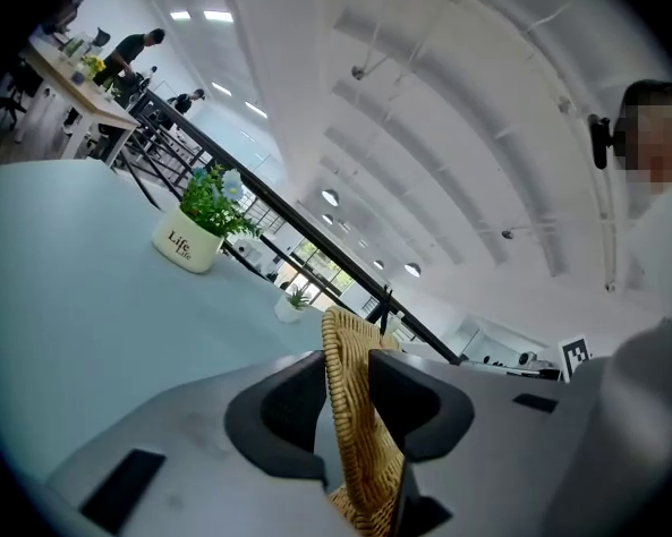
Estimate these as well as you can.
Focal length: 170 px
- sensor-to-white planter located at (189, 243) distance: 0.23 m
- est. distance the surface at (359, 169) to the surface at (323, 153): 1.31 m
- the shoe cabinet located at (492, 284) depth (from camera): Not in frame
